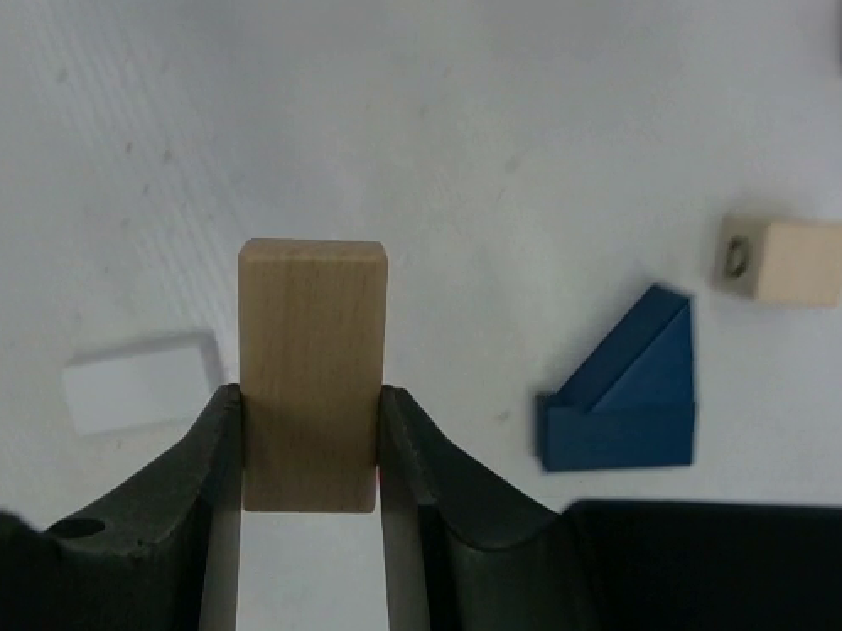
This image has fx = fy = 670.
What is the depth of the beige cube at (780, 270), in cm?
23.9
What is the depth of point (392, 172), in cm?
24.9
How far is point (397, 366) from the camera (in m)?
0.266
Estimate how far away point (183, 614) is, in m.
0.064
